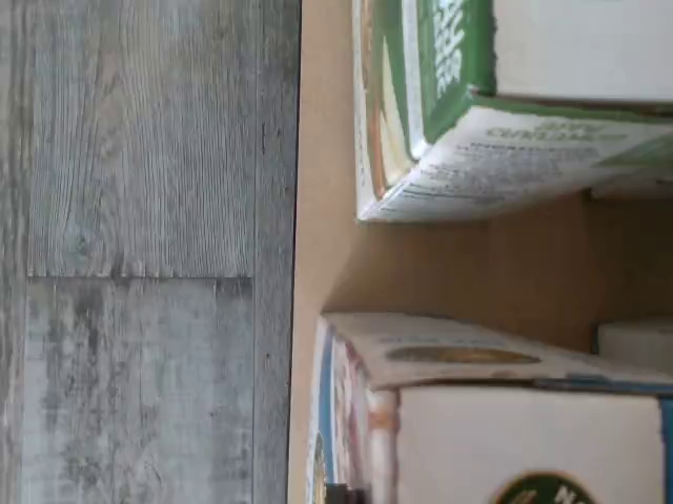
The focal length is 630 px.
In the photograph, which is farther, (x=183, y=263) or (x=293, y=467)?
(x=183, y=263)

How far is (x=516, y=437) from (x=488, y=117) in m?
0.053

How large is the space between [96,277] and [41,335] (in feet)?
0.149

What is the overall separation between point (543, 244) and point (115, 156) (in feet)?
0.814

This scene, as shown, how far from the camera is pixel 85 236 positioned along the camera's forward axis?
0.374m

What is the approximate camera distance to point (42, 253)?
1.224 ft

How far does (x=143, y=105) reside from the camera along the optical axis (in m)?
0.379

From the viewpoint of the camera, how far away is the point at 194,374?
0.373 m

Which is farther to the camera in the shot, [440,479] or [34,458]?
[34,458]

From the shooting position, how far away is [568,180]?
16.7 centimetres

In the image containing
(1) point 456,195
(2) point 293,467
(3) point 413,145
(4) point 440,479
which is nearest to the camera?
(4) point 440,479

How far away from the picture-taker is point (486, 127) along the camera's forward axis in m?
0.114

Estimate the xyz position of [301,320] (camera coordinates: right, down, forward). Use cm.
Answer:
(-2.1, 2.7, 30.1)

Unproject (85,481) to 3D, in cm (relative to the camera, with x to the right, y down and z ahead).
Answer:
(-15.0, 12.6, 36.8)

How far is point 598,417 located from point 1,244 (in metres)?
0.365

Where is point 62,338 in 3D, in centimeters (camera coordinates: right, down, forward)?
(-16.4, 4.4, 37.1)

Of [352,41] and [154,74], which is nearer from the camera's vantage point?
[352,41]

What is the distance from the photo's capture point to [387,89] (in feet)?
0.576

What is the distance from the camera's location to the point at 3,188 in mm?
375

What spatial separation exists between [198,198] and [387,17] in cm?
23.1

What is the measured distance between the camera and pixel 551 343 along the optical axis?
30.1 cm

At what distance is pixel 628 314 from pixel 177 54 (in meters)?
0.289

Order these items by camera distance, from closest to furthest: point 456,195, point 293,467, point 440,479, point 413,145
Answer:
point 440,479
point 413,145
point 456,195
point 293,467
